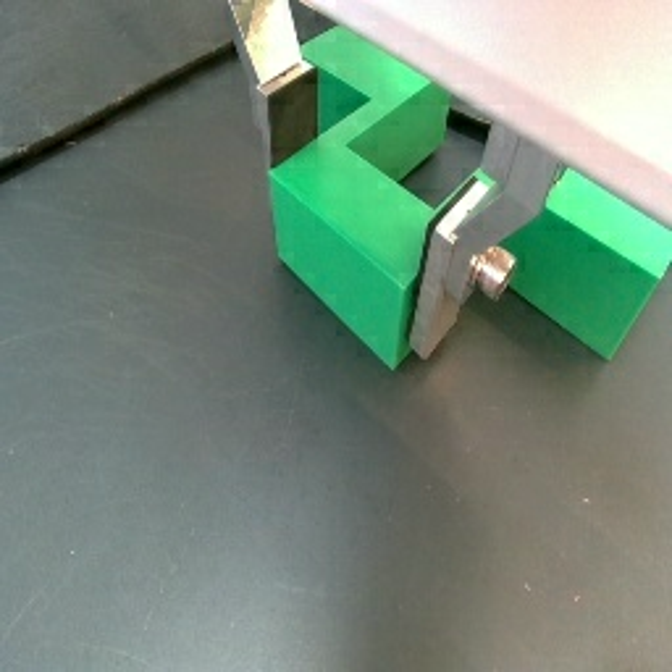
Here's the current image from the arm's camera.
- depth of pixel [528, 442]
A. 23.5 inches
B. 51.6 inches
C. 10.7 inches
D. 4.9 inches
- D.
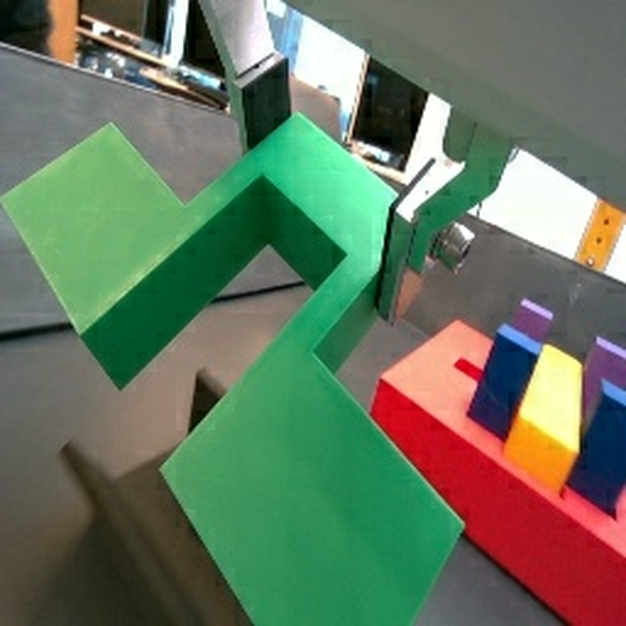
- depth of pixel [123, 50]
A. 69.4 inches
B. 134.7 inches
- B.
